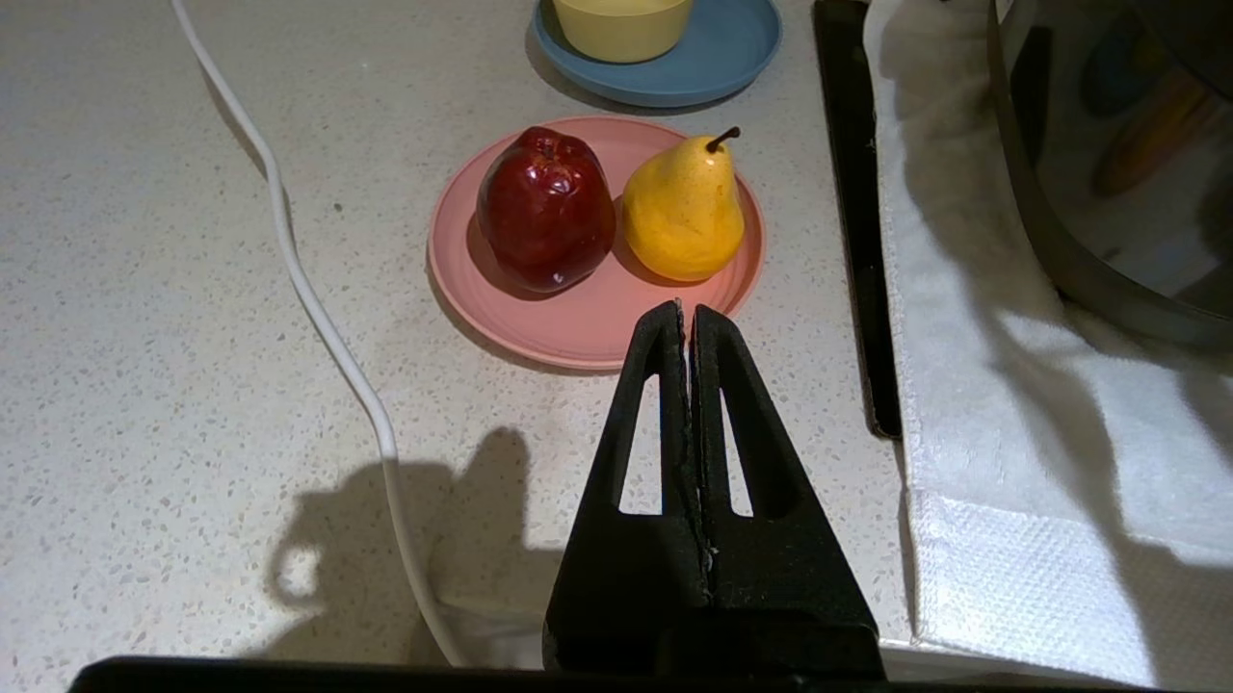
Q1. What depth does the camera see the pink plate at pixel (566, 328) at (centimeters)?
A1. about 36.2 cm

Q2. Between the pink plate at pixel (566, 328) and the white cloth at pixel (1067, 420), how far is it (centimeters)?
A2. about 27.8 cm

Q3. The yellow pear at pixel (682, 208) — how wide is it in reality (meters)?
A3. about 0.065 m

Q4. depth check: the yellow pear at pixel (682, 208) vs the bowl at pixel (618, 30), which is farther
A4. the bowl

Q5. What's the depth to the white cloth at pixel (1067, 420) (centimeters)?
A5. about 33.7 cm

